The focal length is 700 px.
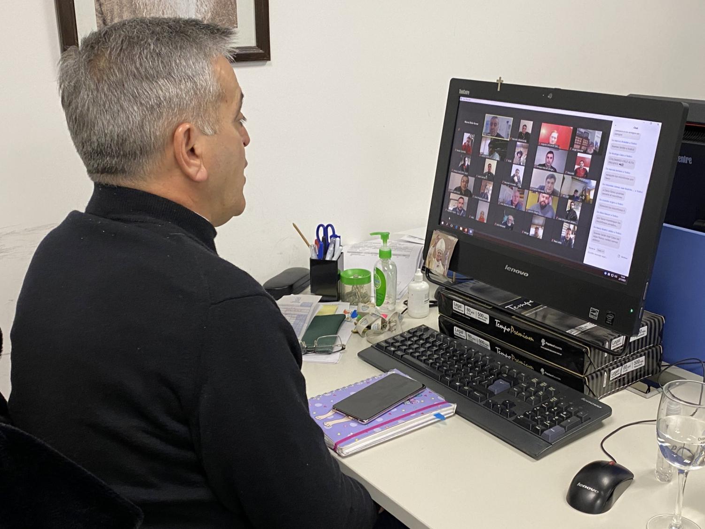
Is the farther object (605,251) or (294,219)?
(294,219)

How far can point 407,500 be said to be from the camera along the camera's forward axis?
3.46 feet

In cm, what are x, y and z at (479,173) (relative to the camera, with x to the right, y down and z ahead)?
(28, -20, 152)

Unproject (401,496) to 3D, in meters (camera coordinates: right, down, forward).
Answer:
(0.08, 0.35, 1.06)

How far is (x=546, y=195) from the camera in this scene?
1.38 meters

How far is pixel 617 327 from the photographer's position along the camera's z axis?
1285 mm

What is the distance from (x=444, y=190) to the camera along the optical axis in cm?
161

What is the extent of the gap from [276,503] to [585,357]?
2.16 feet

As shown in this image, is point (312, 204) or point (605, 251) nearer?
point (605, 251)

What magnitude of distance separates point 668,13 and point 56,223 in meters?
2.50

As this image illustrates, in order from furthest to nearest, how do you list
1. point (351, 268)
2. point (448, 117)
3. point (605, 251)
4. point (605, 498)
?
point (351, 268) > point (448, 117) > point (605, 251) > point (605, 498)

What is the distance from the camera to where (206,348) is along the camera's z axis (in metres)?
0.90

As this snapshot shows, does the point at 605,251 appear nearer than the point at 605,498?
No

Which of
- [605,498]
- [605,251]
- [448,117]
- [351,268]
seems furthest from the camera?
[351,268]

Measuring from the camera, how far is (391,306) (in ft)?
5.90

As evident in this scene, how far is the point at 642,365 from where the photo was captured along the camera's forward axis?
139 cm

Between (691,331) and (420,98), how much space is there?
1.18 m

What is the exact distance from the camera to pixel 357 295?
184 centimetres

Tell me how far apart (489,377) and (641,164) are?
0.48 metres

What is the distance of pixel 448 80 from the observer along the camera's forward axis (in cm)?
232

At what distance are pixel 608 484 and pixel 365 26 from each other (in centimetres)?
150

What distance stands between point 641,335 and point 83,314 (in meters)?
1.03

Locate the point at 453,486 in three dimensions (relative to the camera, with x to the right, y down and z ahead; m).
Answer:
(0.16, 0.34, 1.08)
